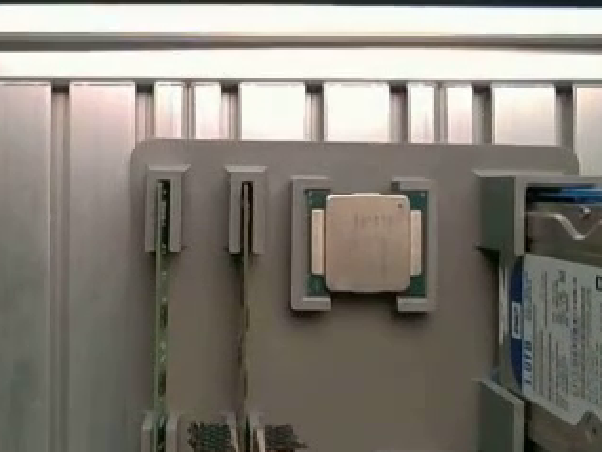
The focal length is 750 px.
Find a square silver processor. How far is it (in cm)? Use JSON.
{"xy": [366, 224], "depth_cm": 33.1}
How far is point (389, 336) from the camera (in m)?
0.34
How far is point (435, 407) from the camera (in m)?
0.34
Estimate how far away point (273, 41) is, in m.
0.36
